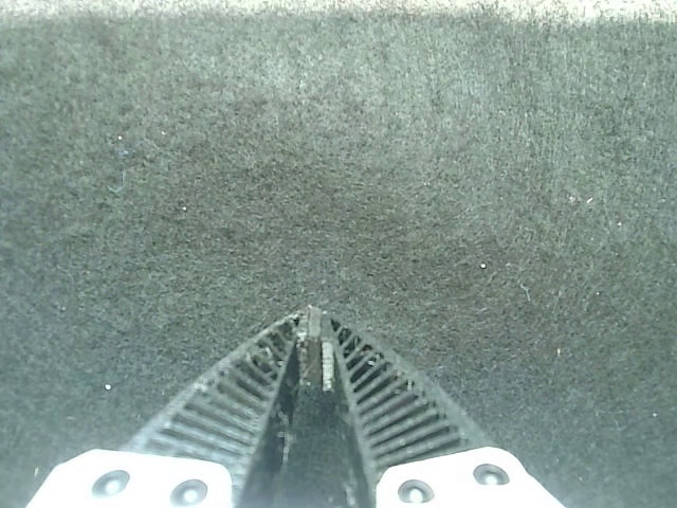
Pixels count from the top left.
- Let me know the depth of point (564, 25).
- approx. 6 inches
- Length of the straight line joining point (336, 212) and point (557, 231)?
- approx. 3 inches
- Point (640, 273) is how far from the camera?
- approx. 6 inches
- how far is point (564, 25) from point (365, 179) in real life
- approx. 3 inches
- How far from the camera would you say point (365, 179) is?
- approx. 6 inches
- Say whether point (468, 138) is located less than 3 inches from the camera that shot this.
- no
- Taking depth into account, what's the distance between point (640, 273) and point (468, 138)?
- approx. 3 inches
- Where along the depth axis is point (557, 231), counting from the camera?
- approx. 6 inches
